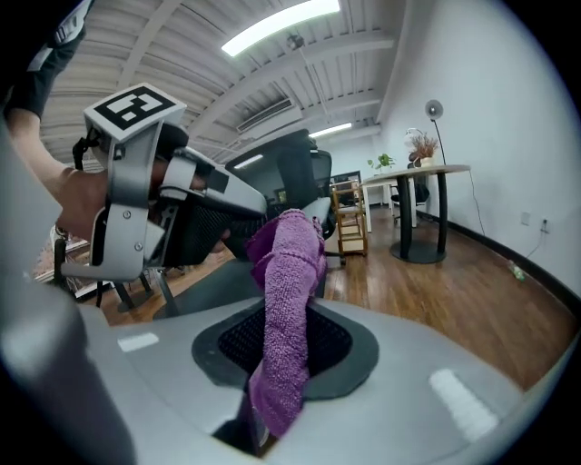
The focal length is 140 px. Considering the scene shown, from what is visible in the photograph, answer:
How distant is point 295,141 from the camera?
1.680ft

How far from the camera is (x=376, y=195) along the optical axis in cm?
408.1

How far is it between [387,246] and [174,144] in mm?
1742

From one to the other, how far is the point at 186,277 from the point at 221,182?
2.167 m

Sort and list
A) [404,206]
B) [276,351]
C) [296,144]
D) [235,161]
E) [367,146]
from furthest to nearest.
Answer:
[367,146] > [404,206] > [235,161] > [296,144] > [276,351]

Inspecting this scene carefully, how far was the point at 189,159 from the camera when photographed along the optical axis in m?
0.089

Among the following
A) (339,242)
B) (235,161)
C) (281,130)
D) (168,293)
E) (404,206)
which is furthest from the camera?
(281,130)

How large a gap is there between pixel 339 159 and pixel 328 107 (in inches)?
78.06

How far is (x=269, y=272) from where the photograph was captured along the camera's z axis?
86 mm

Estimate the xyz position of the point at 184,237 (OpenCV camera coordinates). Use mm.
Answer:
(-100, 8, 116)

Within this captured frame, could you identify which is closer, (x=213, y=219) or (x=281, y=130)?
(x=213, y=219)

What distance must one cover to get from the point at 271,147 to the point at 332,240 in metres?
1.581

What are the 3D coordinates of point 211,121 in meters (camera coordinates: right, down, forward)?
(-1.524, -2.179, 2.118)

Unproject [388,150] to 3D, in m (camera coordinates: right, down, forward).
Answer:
(2.751, -2.167, 2.936)

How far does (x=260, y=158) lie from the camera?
1.919 feet

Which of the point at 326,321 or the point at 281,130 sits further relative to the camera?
the point at 281,130

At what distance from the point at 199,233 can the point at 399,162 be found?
3.858 metres

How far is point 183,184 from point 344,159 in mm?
5195

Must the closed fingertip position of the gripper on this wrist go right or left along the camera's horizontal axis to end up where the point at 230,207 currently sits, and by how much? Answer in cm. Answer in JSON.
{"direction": "left", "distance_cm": 4.4}

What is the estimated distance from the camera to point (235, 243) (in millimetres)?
618

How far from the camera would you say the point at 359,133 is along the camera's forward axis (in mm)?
3374

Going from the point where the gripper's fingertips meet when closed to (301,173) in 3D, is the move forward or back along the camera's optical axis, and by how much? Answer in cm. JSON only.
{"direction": "forward", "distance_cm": 36.7}

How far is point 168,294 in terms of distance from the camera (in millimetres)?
357

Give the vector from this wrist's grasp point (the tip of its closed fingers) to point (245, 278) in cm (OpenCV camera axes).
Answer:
(-13.9, 11.8, 34.9)

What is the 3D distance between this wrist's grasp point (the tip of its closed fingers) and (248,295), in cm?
30.2

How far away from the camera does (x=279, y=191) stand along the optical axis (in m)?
0.513

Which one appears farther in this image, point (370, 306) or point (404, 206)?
point (404, 206)
